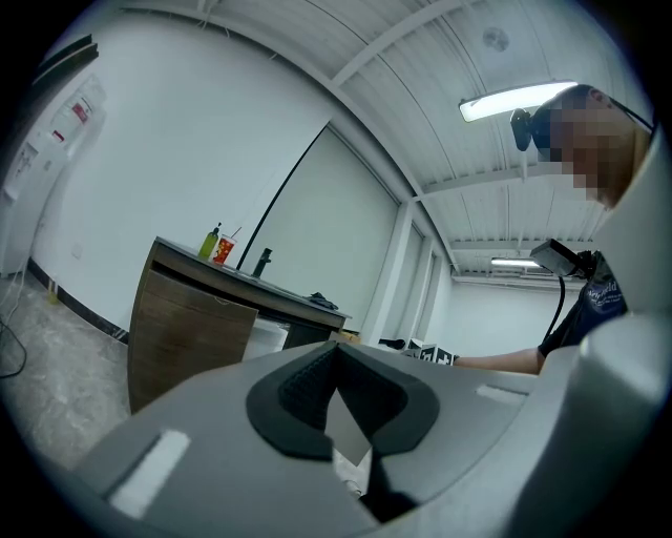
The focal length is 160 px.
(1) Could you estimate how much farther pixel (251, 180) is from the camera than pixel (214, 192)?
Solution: Approx. 5.6 in
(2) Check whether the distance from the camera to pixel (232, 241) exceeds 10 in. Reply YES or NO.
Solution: YES
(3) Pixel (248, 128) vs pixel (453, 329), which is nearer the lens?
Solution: Pixel (248, 128)
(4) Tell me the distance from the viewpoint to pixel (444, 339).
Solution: Approx. 150.9 in
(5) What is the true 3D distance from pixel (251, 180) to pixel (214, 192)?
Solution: Approx. 10.8 in
